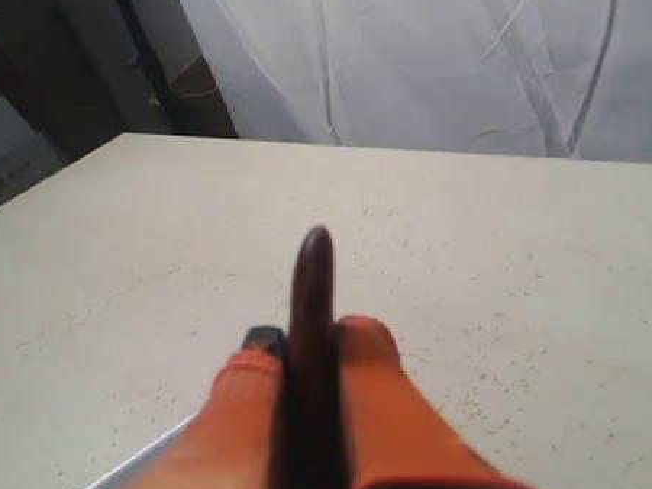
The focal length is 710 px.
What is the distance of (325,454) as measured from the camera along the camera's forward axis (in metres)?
0.105

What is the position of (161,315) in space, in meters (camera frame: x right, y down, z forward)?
(-0.113, 0.049, 0.494)

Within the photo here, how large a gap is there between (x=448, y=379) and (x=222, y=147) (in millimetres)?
483

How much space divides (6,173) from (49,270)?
1.071 meters

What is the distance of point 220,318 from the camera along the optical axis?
0.462 metres

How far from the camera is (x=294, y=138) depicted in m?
0.921

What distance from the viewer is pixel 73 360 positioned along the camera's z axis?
48.3 centimetres

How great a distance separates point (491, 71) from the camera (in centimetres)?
65.5

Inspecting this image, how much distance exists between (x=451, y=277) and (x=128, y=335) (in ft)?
0.729

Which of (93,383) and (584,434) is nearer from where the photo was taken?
(584,434)

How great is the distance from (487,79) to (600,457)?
452 mm

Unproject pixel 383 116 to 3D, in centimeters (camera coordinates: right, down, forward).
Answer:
(6.4, -14.2, 79.0)

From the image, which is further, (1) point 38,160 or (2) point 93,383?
(1) point 38,160

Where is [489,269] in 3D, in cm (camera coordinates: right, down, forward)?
(9.1, 1.3, 40.5)

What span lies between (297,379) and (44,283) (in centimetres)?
56.4

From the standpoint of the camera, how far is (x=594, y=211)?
1.364 ft

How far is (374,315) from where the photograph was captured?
0.407 m

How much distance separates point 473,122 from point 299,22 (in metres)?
0.232

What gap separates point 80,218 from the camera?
732mm

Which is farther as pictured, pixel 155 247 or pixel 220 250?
pixel 155 247

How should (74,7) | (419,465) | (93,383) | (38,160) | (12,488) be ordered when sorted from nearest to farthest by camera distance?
(419,465) → (12,488) → (93,383) → (38,160) → (74,7)

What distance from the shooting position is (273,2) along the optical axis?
796 millimetres

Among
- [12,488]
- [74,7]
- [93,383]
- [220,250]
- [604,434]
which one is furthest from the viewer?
[74,7]
